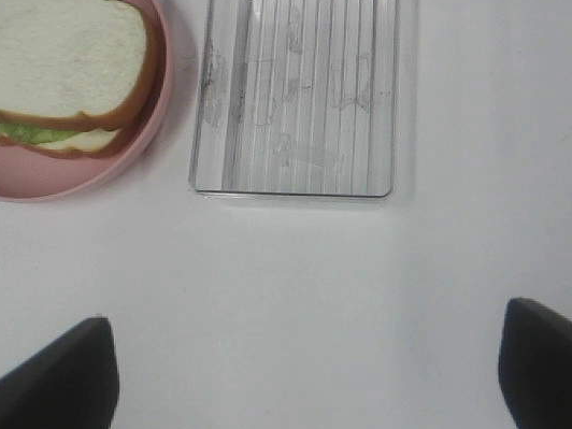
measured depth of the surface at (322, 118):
40 centimetres
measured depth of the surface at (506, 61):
38 centimetres
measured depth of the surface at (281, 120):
40 centimetres
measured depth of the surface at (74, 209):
41 centimetres
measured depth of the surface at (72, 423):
10 centimetres
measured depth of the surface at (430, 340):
35 centimetres
